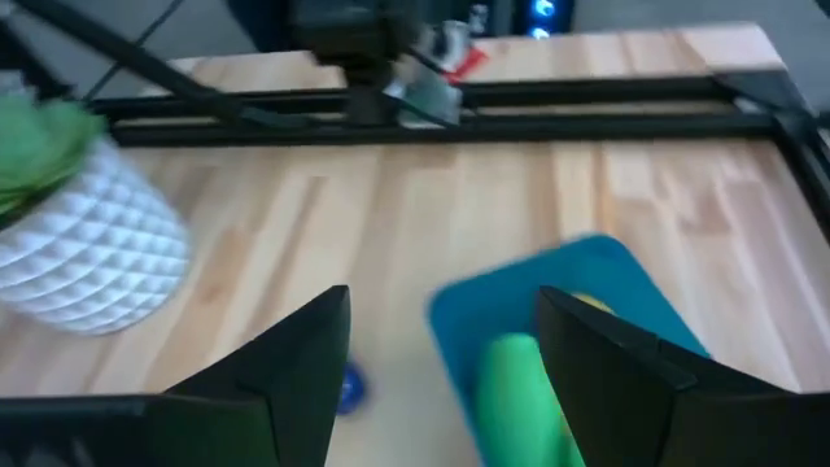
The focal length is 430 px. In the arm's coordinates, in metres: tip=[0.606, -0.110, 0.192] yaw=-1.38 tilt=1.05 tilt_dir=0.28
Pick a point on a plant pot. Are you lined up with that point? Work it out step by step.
Plant pot: at (96, 251)
Spot straight below the gripper: (476, 446)
Gap right in the picture: about -0.250 m
Gap up in the picture: about 0.122 m
Picture right, in the arm's axes = (cos(yaw), sin(yaw)) = (cos(-1.38), sin(-1.38)) = (0.190, -0.982)
Picture up, in the arm's axes = (-sin(yaw), cos(yaw)) = (0.982, 0.190)
Move = gap right * picture right + gap up * picture up = -0.250 * (0.190, -0.982) + 0.122 * (0.982, 0.190) = (0.072, 0.269) m
Target = tip + move = (0.606, -0.110) + (0.072, 0.269) = (0.678, 0.159) m
Length of the move = sqrt(0.072^2 + 0.269^2) = 0.278 m
Lined up (within 0.02 m)? 0.278 >= 0.02, so no
